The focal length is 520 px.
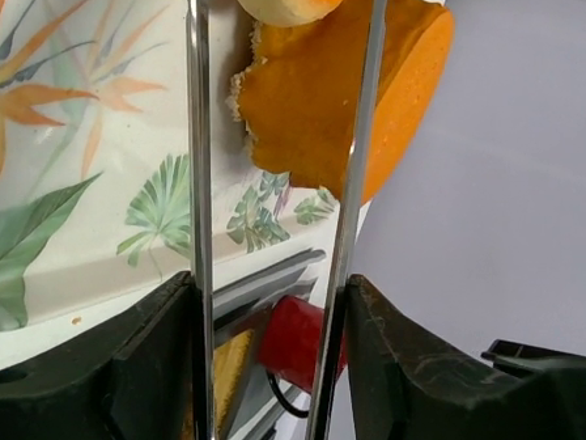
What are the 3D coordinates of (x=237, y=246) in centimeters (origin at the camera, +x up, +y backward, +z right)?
(-1.8, -35.2, -3.8)

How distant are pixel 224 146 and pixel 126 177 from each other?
0.080 m

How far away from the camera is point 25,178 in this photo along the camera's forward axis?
0.177 meters

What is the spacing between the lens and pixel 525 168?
0.821 metres

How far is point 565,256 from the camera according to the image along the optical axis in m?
0.815

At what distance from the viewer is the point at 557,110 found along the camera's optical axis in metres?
0.796

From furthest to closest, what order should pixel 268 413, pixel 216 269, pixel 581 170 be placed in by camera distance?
pixel 581 170, pixel 268 413, pixel 216 269

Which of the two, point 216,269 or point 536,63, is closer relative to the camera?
point 216,269

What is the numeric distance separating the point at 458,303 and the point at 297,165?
2.239ft

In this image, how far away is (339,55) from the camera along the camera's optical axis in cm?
24.3

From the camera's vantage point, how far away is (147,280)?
0.913 feet

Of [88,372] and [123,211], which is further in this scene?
[123,211]

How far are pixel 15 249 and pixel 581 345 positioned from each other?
870 mm

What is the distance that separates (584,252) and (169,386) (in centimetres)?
85.0

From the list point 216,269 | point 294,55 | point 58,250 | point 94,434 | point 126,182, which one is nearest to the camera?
point 94,434

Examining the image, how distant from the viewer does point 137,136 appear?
0.732 feet

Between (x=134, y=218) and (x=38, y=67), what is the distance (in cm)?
9.5

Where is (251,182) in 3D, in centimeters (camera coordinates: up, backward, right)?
(2.5, -35.3, -2.8)

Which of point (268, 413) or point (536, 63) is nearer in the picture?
point (268, 413)

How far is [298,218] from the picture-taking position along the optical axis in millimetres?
483

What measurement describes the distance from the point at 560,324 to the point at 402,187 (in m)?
0.338

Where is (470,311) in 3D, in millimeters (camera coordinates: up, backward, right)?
(-155, -876, 303)

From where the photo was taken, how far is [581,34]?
0.774 metres
